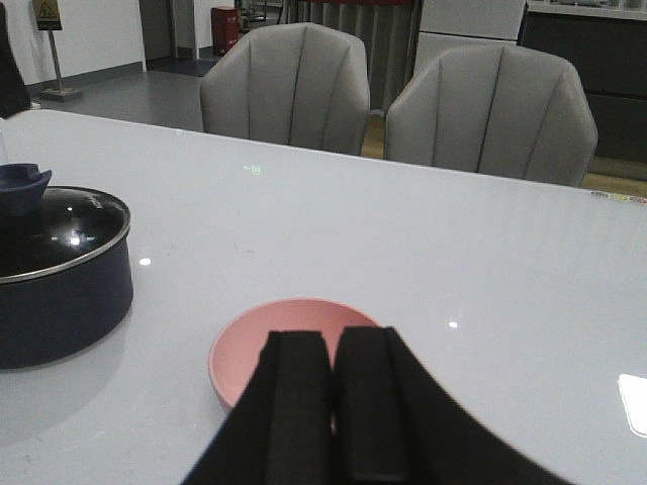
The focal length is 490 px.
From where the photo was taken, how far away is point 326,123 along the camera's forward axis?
1297mm

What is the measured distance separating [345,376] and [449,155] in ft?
3.901

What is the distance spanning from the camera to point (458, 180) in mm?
840

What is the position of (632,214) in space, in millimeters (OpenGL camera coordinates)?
(451, 26, -739)

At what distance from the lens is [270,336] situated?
123 mm

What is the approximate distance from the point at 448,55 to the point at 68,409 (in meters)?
1.103

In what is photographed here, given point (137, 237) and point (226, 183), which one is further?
point (226, 183)

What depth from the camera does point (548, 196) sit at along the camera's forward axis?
791mm

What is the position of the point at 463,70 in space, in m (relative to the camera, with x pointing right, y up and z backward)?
(0.323, 0.385, -1.184)

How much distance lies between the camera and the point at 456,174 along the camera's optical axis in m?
0.865

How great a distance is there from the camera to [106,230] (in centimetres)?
43.1

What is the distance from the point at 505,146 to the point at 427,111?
0.674 ft

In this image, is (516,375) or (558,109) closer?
(516,375)

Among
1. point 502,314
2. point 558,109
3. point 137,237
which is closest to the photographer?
point 502,314

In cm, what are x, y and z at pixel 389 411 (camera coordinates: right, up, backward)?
(1.1, -3.3, -9.1)

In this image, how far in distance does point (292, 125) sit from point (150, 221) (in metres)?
0.767

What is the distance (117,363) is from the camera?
0.423m

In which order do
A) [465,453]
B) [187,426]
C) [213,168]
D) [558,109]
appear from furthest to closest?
[558,109] > [213,168] > [187,426] > [465,453]

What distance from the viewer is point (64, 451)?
1.136ft

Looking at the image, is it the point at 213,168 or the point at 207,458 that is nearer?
the point at 207,458

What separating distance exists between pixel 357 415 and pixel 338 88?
1.226 m

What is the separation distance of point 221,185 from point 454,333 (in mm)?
451

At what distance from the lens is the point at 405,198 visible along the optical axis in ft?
2.505
